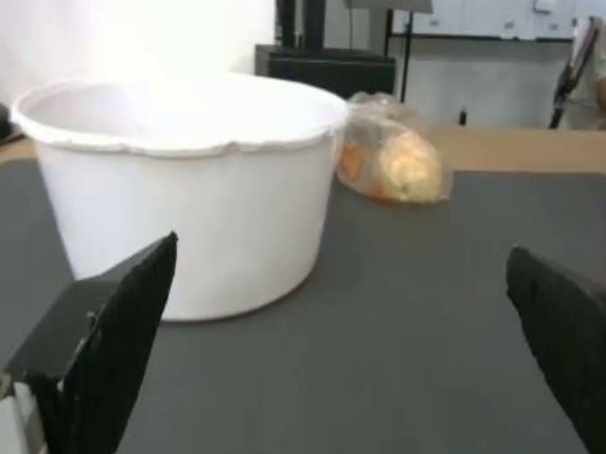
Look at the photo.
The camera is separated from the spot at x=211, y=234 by 24.9 cm.
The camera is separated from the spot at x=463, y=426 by 21.9 cm.
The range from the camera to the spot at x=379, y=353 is 26.3 cm.
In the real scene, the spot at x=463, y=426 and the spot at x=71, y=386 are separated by 19.7 cm, point to point.
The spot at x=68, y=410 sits 7.7 cm from the camera.
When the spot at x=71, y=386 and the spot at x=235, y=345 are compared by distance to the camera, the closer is the spot at x=71, y=386.
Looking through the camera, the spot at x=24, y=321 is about 26.6 cm away.
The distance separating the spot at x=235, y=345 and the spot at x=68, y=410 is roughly 18.5 cm.
